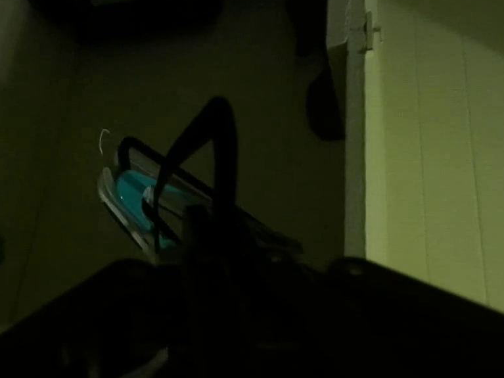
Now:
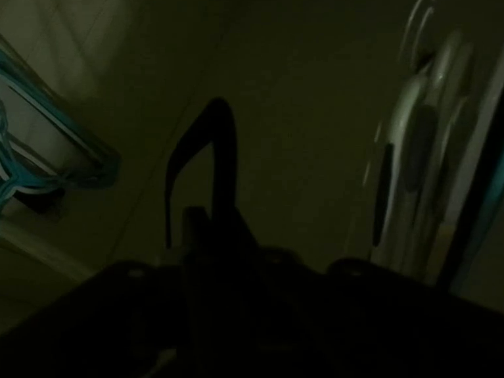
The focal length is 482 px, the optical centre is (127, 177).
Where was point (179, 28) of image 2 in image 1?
[28, 127]
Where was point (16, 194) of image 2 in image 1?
out of view
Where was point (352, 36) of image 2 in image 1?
[155, 115]
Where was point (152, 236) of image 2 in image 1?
[42, 298]
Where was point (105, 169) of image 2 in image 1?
out of view
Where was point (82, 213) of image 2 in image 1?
out of view
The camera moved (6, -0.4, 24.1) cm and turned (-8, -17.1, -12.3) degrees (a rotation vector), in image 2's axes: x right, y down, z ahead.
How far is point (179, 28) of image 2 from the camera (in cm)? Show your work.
Match in image 1: (28, 127)
Lens distortion: small
With the camera's turn undone = (28, 127) rotated by (8, 17.1, 12.3) degrees = (192, 54)
Parallax in y = 54 - 28 = 26 px
Pixels from centre = 54 - 177 = -123 px
Depth = (focal length * move down - pixels from centre * move ahead) / parallax = (482 * (-0.4) - (-123) * 24.1) / 26 = (-192.8 - (-2964.3)) / 26 = 2771.5 / 26 = 106.6 cm
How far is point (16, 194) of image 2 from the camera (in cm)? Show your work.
Match in image 1: out of view, so can't triangulate
Depth ~ 82.7 cm
